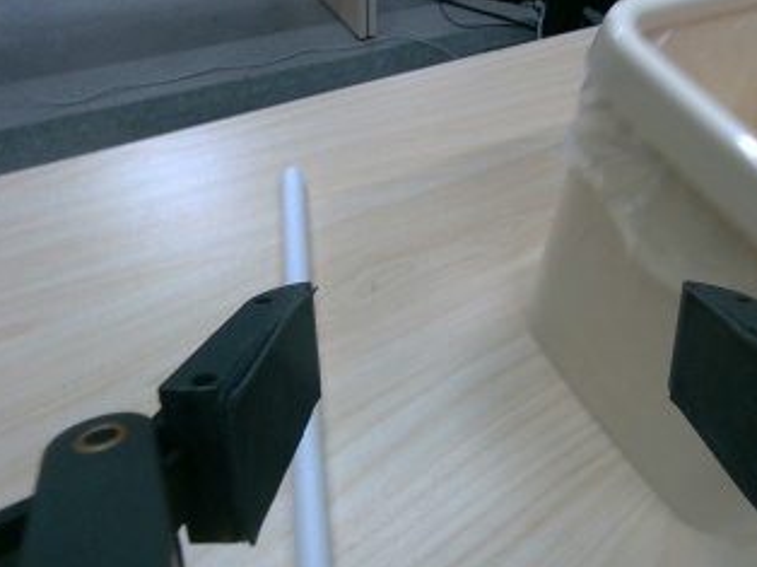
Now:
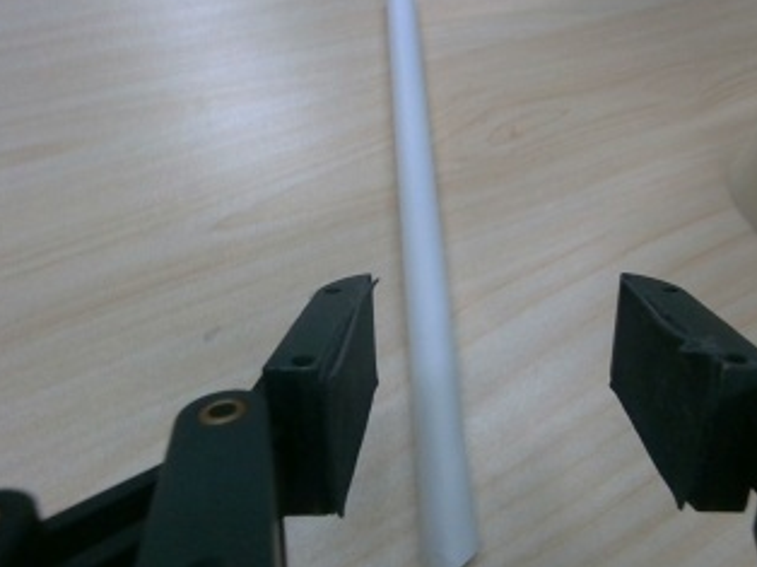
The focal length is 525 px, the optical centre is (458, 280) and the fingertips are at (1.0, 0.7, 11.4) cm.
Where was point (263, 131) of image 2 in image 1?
[188, 300]
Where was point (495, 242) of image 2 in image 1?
[356, 376]
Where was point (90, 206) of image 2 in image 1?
[56, 372]
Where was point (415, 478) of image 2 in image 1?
[294, 553]
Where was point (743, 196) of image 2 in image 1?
[534, 322]
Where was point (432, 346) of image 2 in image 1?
[308, 456]
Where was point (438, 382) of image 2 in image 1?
[310, 482]
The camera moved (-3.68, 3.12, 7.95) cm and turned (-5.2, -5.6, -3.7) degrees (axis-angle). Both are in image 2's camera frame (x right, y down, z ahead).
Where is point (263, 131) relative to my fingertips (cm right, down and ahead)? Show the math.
Same point in image 1: (188, 300)
Lens distortion: small
Without the rotation = (188, 300) rotated by (5.2, 5.6, 3.7) degrees = (250, 237)
Shift in y = 237 - 131 = 106 px
Pixels from centre = 237 - 280 = -43 px
Depth = (focal length × move down - pixels from centre × move ahead) / shift = (525 × 3.12 - (-43) × 7.95) / 106 = (1638 - (-341.85)) / 106 = 1979.85 / 106 = 18.7 cm
Right of the camera = (x - centre x) × depth / focal length = (263 - 458) × 18.7 / 525 = -6.9 cm
Down from the camera = (y - centre y) × depth / focal length = (131 - 280) × 18.7 / 525 = -5.3 cm
Offset = (right, down, depth) - fingertips = (-6.9, -5.3, 18.7) - (1.0, 0.7, 11.4) = (-7.9, -6.0, 7.3) cm
Is that point where the fingertips would close? no
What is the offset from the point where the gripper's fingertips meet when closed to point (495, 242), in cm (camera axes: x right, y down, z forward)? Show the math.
Same point in image 1: (356, 376)
Lens distortion: small
Without the rotation = (356, 376) rotated by (5.2, 5.6, 3.7) degrees = (405, 321)
Shift in x = 405 - 495 = -90 px
Pixels from centre = 405 - 458 = -53 px
Depth = (focal length × move right - pixels from centre × move ahead) / shift = (525 × (-3.68) - (-53) × 7.95) / (-90) = (-1932 - (-421.35)) / (-90) = -1510.65 / (-90) = 16.8 cm
Right of the camera = (x - centre x) × depth / focal length = (495 - 458) × 16.8 / 525 = 1.2 cm
Down from the camera = (y - centre y) × depth / focal length = (242 - 280) × 16.8 / 525 = -1.2 cm
Offset = (right, down, depth) - fingertips = (1.2, -1.2, 16.8) - (1.0, 0.7, 11.4) = (0.2, -1.9, 5.4) cm
Is that point where the fingertips would close? no
